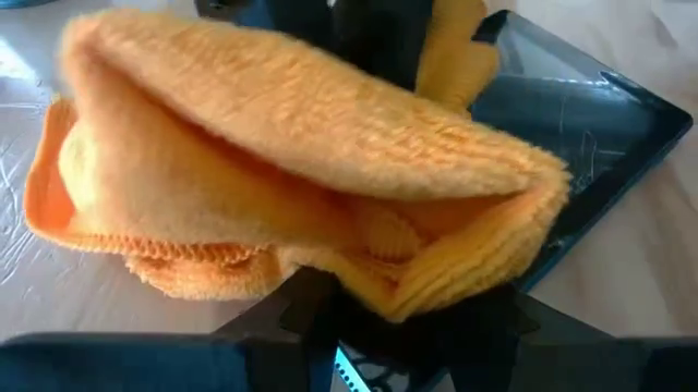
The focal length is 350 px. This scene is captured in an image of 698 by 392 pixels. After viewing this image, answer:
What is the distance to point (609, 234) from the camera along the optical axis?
0.119 meters

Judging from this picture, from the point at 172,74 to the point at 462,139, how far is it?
0.061 metres

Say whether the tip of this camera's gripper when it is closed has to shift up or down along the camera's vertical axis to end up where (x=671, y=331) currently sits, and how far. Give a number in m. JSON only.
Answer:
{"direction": "down", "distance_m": 0.021}

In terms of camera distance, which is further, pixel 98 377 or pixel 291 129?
pixel 291 129

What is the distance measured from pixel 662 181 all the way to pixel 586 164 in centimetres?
2.6

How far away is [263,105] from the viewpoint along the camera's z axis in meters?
0.073

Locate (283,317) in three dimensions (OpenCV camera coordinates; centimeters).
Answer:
(-1.2, 2.1, 6.2)

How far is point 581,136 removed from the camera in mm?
144

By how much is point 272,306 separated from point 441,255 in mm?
36

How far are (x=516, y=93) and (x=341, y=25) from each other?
0.093 meters

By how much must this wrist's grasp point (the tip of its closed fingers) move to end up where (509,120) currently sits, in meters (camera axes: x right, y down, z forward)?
(0.057, -0.052, 0.039)

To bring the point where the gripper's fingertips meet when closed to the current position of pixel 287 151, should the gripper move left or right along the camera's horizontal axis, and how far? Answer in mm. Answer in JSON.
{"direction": "left", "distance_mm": 24}

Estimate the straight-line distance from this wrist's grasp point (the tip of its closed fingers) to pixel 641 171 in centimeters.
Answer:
10.8

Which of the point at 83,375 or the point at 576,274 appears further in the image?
the point at 576,274

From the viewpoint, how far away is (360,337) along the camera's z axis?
0.320ft

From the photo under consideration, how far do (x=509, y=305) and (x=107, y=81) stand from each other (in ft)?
0.310

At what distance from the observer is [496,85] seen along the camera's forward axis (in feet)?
0.520

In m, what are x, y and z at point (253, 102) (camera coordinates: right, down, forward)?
(-0.020, -0.020, 0.073)

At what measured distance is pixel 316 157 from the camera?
0.244 feet

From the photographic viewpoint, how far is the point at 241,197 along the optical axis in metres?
0.083

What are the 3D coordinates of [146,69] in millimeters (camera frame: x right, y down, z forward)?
(-43, -27, 73)

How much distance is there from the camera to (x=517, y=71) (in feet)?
0.534

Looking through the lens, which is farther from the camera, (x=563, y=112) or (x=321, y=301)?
(x=563, y=112)

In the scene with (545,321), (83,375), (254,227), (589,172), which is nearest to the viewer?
(83,375)

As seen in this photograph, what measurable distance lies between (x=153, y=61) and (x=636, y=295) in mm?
147

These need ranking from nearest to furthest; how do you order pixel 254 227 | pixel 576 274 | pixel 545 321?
pixel 545 321 < pixel 254 227 < pixel 576 274

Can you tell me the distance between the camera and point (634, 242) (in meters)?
0.117
